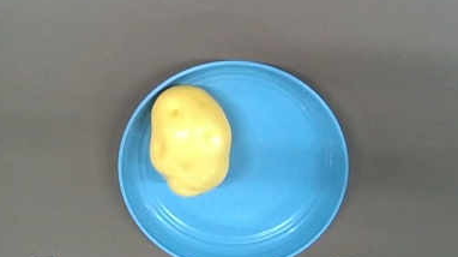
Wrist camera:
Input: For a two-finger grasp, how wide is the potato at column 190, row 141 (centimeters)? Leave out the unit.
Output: 6.5
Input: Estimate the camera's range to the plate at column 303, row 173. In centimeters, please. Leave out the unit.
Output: 42.1
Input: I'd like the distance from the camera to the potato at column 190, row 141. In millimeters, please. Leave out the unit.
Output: 365
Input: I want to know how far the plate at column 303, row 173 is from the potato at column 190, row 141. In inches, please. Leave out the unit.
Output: 4.7
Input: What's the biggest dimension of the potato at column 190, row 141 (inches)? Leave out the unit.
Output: 3.6
